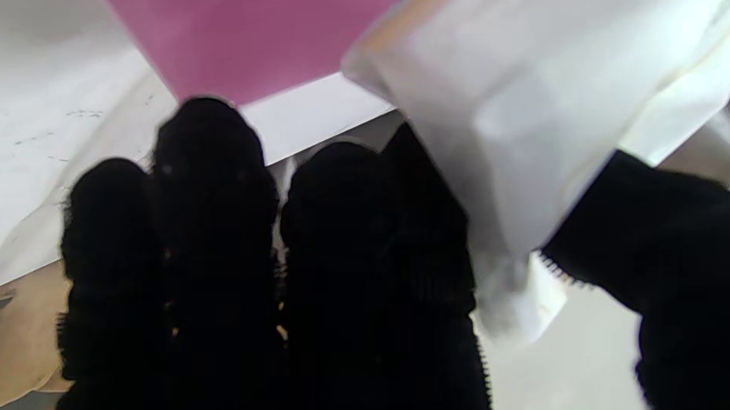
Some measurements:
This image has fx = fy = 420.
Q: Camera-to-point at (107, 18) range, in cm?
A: Close to 16.0 cm.
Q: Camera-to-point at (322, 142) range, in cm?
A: Close to 42.6 cm.
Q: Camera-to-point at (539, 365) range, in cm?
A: Close to 37.5 cm.
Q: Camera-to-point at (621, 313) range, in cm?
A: Close to 38.6 cm.
